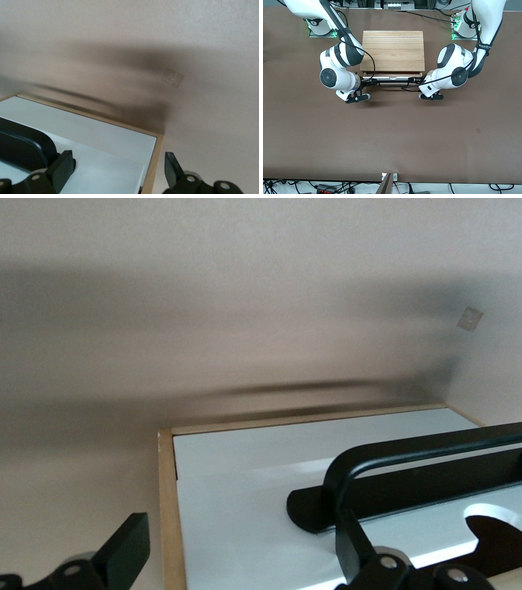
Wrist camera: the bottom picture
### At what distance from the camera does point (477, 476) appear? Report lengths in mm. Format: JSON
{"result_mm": 230}

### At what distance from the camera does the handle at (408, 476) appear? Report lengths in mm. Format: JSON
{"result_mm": 225}

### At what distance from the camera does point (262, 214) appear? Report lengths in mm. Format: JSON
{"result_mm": 239}

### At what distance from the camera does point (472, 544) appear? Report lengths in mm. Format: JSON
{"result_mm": 191}

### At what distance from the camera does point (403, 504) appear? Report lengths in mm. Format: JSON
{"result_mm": 204}

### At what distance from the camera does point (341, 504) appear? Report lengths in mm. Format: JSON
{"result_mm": 191}

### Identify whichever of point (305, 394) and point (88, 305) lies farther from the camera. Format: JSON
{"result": "point (305, 394)"}

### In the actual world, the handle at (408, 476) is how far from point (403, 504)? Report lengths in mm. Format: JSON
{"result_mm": 28}

